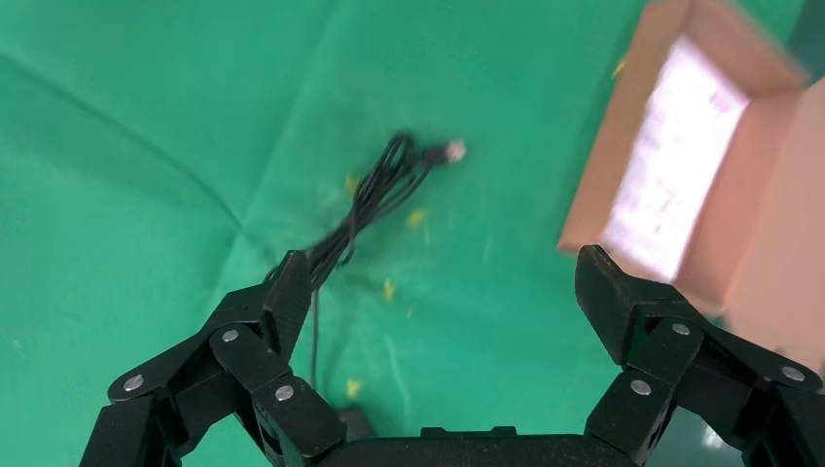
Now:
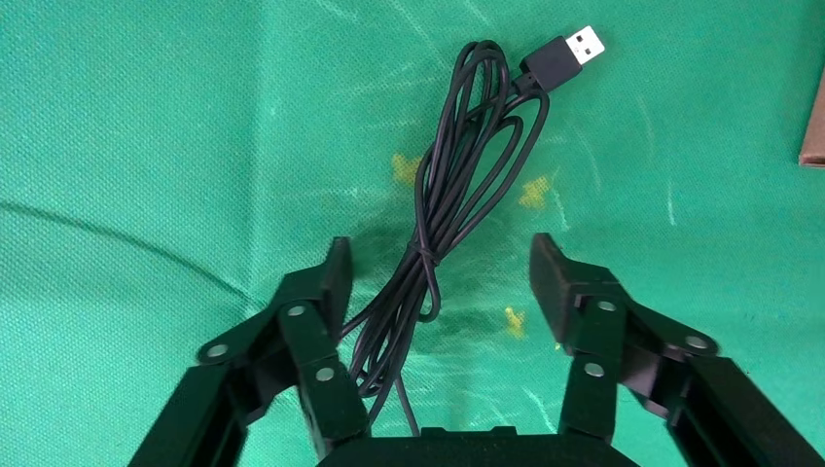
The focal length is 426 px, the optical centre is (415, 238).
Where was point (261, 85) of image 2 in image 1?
[290, 116]
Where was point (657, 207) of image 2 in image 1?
[479, 247]
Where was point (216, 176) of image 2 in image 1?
[250, 153]
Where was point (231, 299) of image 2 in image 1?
[229, 223]
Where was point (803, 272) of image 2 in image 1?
[554, 312]
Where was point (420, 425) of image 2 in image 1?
[316, 339]
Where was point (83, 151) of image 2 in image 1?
[185, 117]
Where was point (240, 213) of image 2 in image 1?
[256, 177]
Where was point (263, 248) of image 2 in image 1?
[261, 200]
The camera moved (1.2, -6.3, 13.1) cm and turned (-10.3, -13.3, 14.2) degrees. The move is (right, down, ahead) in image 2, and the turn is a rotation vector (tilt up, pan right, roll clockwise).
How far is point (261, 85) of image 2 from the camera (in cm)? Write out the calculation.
Same point in image 1: (290, 116)
Lens distortion: small
Corrected for the turn = (290, 116) rotated by (10.3, 13.3, -14.2) degrees = (351, 60)
Disparity in x = 351 - 261 = 90 px
Pixels from centre = 351 - 415 = -64 px
Depth = (focal length * move right - pixels from centre * move ahead) / disparity = (426 * 1.2 - (-64) * 13.1) / 90 = (511.2 - (-838.4)) / 90 = 1349.6 / 90 = 15.0 cm
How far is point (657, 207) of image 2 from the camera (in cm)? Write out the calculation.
Same point in image 1: (479, 247)
Lens distortion: small
Corrected for the turn = (479, 247) rotated by (10.3, 13.3, -14.2) degrees = (577, 138)
Disparity in x = 577 - 657 = -80 px
Pixels from centre = 577 - 415 = 162 px
Depth = (focal length * move right - pixels from centre * move ahead) / disparity = (426 * 1.2 - 162 * 13.1) / (-80) = (511.2 - 2122.2) / (-80) = -1611 / (-80) = 20.1 cm
